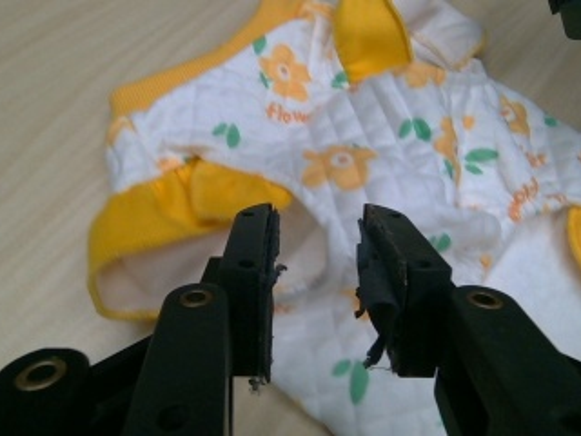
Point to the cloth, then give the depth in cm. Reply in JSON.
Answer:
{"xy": [354, 137], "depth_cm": 16.5}

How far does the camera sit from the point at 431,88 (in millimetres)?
164

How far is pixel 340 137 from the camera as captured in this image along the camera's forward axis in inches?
6.58

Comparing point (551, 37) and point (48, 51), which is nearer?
point (48, 51)

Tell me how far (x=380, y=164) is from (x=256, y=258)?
82 millimetres

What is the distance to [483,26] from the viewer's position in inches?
9.69

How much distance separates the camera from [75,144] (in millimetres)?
185

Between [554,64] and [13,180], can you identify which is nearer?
[13,180]

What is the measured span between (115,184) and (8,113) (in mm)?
84

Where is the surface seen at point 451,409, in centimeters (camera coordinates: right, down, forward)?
(2.9, 3.4, 7.1)

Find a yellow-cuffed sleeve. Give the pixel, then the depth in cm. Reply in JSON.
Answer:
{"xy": [162, 226], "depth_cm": 14.2}

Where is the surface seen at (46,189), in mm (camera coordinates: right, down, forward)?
(-109, -13, 173)

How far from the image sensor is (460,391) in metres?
0.07

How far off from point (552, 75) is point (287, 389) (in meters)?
0.23

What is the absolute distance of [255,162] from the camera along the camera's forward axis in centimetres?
16.2

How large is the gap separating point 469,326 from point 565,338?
129mm

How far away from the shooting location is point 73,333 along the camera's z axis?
14.8 centimetres

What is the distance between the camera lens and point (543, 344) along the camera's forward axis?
0.06 metres

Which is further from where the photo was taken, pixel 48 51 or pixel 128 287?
pixel 48 51
